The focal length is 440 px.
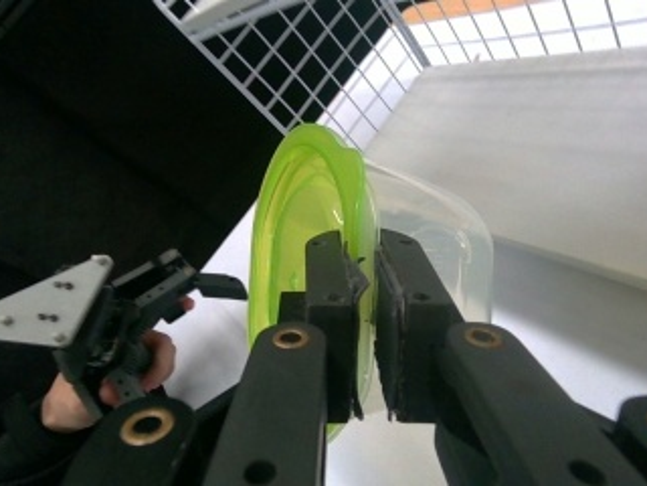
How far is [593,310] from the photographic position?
0.227 m

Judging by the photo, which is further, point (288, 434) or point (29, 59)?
point (29, 59)

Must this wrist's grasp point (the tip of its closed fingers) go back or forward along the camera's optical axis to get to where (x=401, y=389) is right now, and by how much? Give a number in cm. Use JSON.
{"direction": "back", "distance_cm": 3.3}

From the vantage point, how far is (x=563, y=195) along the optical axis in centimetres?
25.6

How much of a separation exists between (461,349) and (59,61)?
1.233 m

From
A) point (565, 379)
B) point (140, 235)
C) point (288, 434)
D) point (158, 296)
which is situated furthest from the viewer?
point (140, 235)

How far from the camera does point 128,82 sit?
3.654 ft

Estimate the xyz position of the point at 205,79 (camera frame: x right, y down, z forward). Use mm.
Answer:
(-325, -447, 1202)

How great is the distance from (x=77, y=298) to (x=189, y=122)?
102.9 centimetres

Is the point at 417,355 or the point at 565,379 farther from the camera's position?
the point at 565,379

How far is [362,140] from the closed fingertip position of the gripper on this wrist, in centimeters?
35.4

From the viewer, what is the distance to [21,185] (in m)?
1.044

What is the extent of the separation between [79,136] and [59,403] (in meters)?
0.941

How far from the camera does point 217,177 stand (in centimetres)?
130.6

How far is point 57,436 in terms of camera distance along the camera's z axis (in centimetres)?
36.7

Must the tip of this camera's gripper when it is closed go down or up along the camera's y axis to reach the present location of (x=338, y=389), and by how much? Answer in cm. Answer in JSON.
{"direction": "down", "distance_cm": 2.0}

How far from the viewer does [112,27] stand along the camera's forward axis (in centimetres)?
105.2

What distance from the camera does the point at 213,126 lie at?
1.256 m

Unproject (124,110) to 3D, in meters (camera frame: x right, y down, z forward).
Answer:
(-0.515, -0.343, 1.129)

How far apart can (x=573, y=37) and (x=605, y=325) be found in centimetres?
22.9

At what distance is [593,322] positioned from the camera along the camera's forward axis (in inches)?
8.82

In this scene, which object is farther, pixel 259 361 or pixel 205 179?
pixel 205 179

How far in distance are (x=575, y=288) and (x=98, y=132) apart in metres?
1.171

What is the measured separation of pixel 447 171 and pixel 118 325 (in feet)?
0.885

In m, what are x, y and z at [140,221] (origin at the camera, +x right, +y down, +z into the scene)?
(-0.513, -0.060, 1.227)

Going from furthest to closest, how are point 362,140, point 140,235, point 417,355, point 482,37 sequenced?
point 140,235, point 362,140, point 482,37, point 417,355

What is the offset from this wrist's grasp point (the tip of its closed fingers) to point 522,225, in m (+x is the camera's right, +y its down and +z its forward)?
(0.111, -0.017, 0.150)
